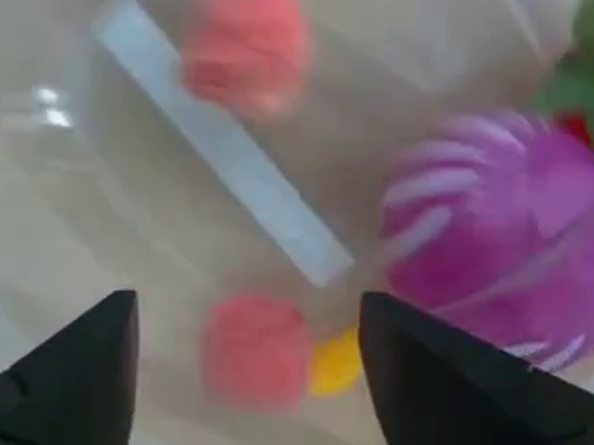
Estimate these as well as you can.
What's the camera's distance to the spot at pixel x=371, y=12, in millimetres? 151 millimetres
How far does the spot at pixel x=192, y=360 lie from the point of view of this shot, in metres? 0.17 metres
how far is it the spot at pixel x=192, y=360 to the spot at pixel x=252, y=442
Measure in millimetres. 34 millimetres
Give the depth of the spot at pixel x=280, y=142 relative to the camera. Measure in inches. 6 inches
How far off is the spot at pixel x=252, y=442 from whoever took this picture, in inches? 7 inches
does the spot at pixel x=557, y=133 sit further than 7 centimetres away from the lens Yes
